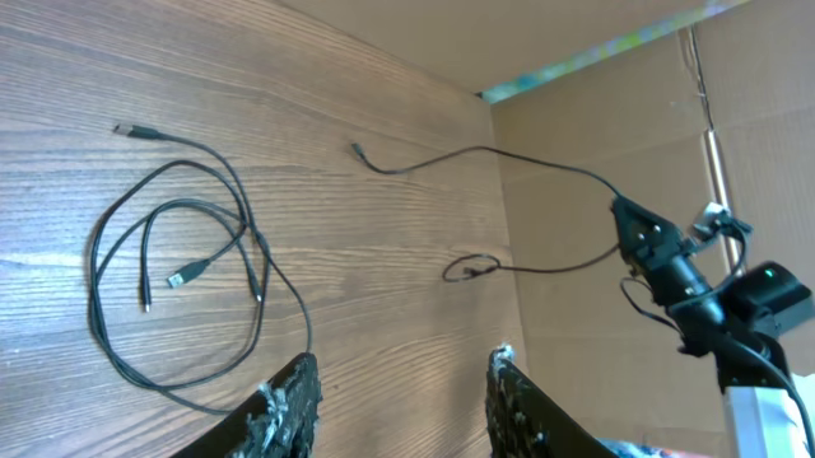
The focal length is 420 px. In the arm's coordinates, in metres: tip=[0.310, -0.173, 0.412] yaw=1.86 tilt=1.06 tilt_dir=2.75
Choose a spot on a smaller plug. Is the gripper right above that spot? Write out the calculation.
Smaller plug: at (194, 269)
Going straight down, the gripper lands at: (49, 353)
Gap right in the image ≈ 0.108 m
Gap up in the image ≈ 0.092 m
Image right, in the arm's axes = (cos(yaw), sin(yaw)) = (cos(1.86), sin(1.86)) = (-0.285, 0.958)
Image up, in the arm's axes = (-sin(yaw), cos(yaw)) = (-0.958, -0.285)
Move = gap right × image right + gap up × image up = 0.108 × (-0.285, 0.958) + 0.092 × (-0.958, -0.285) = (-0.119, 0.077) m
New position = tip + move = (0.310, -0.173) + (-0.119, 0.077) = (0.191, -0.096) m
Distance to move = √((-0.119)² + 0.077²) = 0.142 m
Lined up (within 0.02 m)? 0.142 ≥ 0.02, so no
